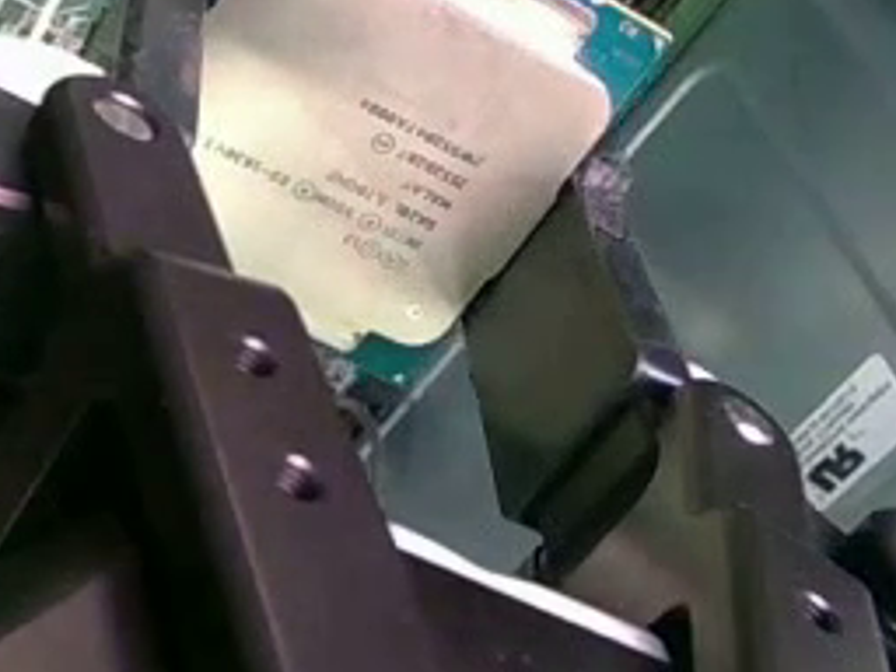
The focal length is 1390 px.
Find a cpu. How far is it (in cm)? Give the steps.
Position in the image: (404, 141)
Endpoints: (203, 15), (542, 213)
Size in the image = sqrt((542 - 203)^2 + (213 - 15)^2) = 393 px
Physical size: about 4.3 cm
Distance = focal length * physical size / size in the image = 1390 * 4.3 / 393 = 15.2 cm
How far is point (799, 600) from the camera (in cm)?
9.4
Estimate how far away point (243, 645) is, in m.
0.066
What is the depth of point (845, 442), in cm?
20.2
